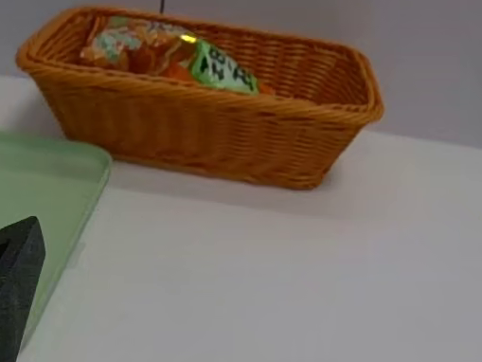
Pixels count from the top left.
1. Say someone nudges the snack bag at (139, 46) straight toward the middle of the picture. Would it slide left or right?
Right.
2. Is the snack bag at (139, 46) closer to the left or right edge of the photo?
Left.
